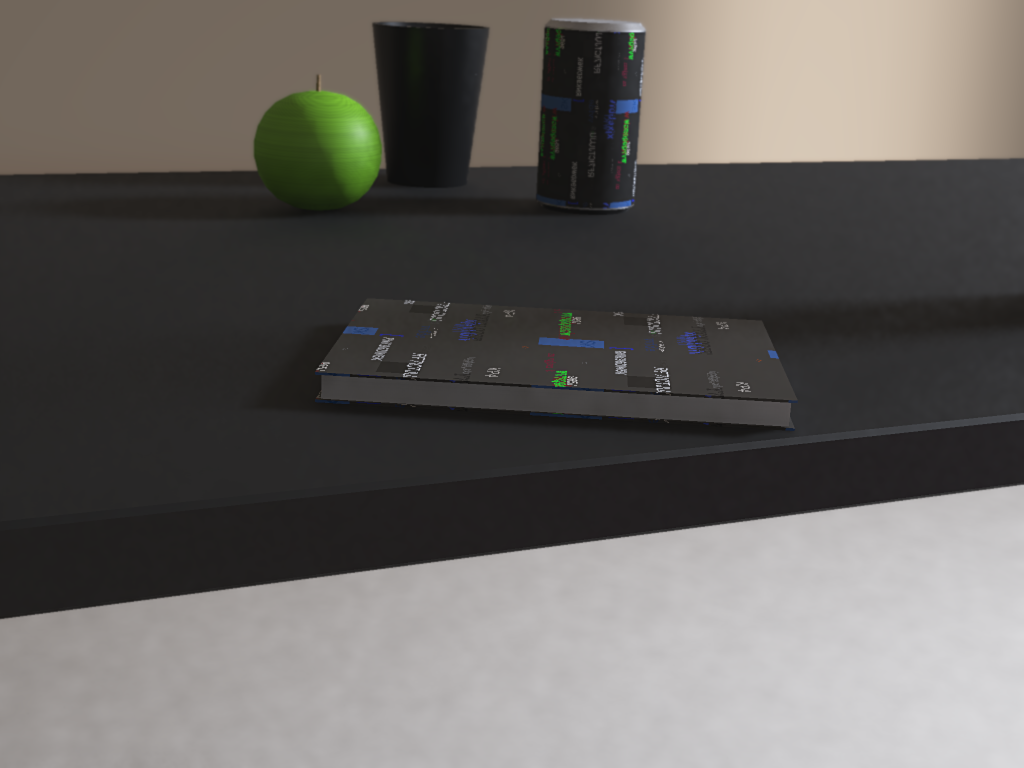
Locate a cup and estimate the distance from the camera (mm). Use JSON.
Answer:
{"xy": [429, 99], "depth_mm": 976}

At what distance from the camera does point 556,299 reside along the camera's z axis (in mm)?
686

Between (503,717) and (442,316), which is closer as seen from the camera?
(442,316)

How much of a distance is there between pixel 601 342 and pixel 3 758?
1.59 metres

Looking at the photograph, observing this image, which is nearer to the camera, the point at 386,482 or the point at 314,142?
the point at 386,482

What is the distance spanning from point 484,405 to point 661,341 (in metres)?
0.10

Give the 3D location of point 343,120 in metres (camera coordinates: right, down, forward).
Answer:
(-0.103, -0.160, 0.857)

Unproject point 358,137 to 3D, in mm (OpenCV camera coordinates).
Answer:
(-94, -151, 861)

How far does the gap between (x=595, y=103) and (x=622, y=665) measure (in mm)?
1459

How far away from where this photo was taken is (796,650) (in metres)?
2.29

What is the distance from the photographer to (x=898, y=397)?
55.1 cm

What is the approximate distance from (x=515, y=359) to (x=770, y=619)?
1.95 metres

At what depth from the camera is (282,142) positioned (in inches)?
33.56

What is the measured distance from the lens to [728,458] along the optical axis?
1.597ft

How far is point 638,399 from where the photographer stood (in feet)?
1.66

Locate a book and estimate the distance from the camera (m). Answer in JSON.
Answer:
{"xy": [559, 364], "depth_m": 0.533}

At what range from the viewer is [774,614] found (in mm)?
2412

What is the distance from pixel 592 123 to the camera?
901mm

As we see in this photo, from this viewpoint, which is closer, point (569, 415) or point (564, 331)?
point (569, 415)
